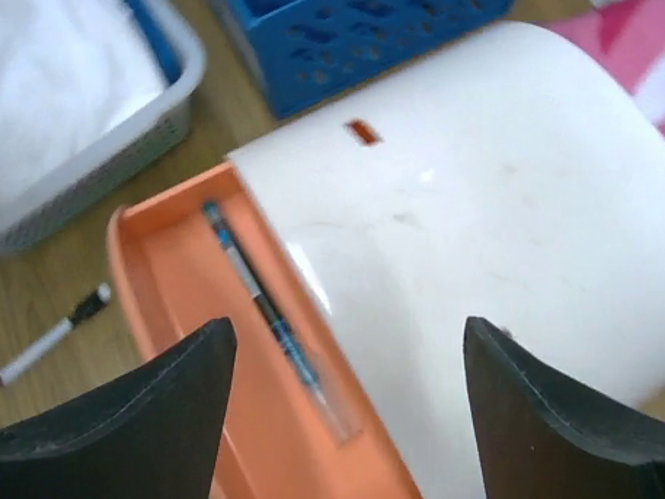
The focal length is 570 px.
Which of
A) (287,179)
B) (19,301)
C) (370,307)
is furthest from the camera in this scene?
(19,301)

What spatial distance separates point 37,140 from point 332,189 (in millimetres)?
297

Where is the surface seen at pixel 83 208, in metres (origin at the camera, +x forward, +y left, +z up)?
(0.505, 0.213, 0.035)

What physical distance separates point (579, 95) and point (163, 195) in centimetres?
19.9

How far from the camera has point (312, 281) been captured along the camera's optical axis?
218mm

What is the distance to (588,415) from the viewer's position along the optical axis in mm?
79

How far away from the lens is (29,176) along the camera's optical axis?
433mm

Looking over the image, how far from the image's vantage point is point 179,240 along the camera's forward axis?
1.008ft

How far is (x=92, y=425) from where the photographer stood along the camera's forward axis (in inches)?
3.30

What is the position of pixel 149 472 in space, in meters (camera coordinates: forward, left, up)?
(0.089, 0.028, -0.034)

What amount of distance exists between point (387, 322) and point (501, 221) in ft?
0.198

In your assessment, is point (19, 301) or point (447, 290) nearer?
point (447, 290)

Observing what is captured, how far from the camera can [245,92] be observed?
54.8 cm

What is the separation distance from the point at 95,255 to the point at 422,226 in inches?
14.67

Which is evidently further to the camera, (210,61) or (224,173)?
(210,61)

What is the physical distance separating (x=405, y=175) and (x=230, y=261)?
11.1 cm

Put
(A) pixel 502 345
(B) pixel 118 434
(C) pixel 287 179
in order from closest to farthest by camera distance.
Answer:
(B) pixel 118 434
(A) pixel 502 345
(C) pixel 287 179

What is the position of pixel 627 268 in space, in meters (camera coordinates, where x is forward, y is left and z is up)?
(0.222, -0.119, -0.008)

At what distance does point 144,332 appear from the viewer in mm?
224

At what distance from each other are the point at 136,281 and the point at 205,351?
5.70 inches

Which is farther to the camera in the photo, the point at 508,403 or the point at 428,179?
the point at 428,179

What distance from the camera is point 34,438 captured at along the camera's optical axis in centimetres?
7.8

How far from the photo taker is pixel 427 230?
8.76 inches
